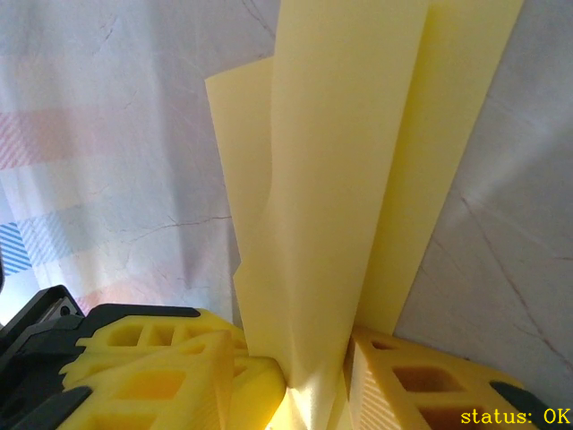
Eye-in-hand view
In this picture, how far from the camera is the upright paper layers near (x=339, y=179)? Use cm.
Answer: Somewhere near 7.6 centimetres.
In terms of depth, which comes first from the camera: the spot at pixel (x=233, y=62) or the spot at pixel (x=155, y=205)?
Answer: I'd say the spot at pixel (x=233, y=62).
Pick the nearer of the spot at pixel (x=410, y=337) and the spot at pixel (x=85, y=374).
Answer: The spot at pixel (x=410, y=337) is the nearer one.
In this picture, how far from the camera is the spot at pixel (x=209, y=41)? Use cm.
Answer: It's 9.8 centimetres away.
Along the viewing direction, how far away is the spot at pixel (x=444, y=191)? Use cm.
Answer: 6.4 centimetres or so.
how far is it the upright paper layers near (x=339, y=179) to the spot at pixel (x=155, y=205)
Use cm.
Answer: 10.4 centimetres or so.
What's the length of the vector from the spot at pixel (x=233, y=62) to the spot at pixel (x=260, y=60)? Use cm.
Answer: 1.2 centimetres
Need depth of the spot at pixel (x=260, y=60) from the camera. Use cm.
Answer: I'd estimate 8.6 centimetres.
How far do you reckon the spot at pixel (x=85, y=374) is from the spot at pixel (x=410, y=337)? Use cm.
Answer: 9.1 centimetres
